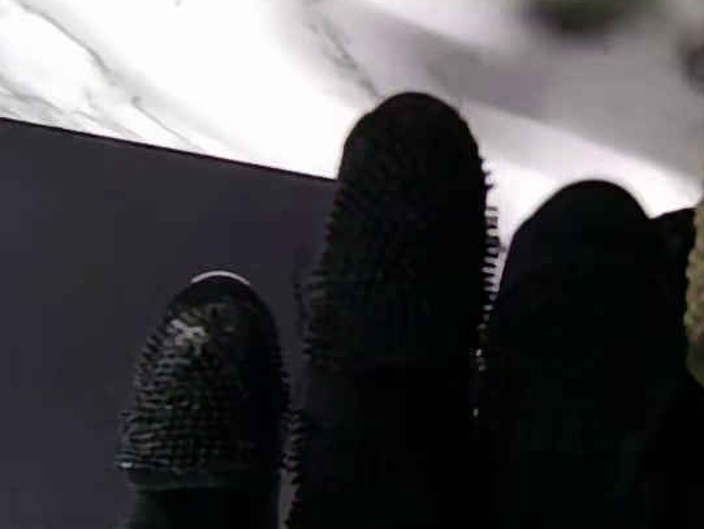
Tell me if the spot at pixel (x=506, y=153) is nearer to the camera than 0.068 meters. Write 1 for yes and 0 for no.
0
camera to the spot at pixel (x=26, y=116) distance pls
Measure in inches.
Close to 8.3 inches.
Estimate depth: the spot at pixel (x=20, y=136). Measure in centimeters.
21.5 centimeters from the camera.
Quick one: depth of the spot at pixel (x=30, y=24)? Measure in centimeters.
About 14.8 centimeters.
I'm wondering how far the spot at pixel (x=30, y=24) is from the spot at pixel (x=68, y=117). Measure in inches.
It's about 2.0 inches.
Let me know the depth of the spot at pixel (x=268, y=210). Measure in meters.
Its depth is about 0.180 meters.
